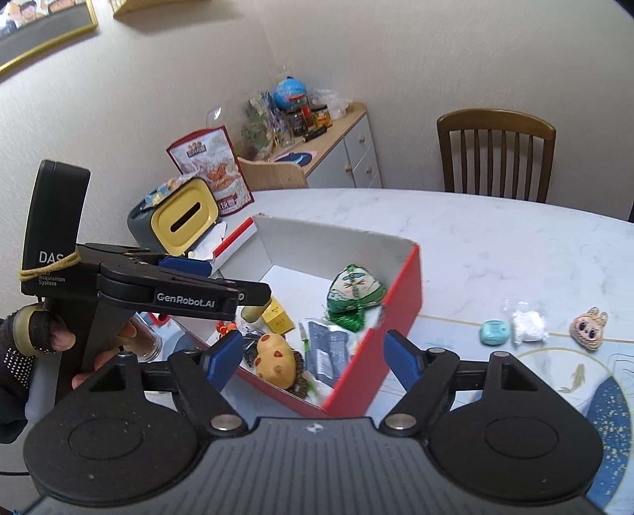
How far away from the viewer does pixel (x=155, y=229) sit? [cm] From the viewpoint of this photo, pixel (x=155, y=229) is 55.4 cm away.
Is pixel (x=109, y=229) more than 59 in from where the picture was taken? No.
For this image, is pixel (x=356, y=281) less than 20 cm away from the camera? No.
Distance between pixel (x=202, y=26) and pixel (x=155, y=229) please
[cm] The 3D distance between pixel (x=202, y=26) and pixel (x=155, y=229) comes to 75.0 cm.
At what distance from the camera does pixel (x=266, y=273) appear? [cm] In camera coordinates, pixel (x=266, y=273) has a depth of 52.2 cm.
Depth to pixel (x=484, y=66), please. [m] Pixel (x=484, y=66) is at a depth of 0.750 m.
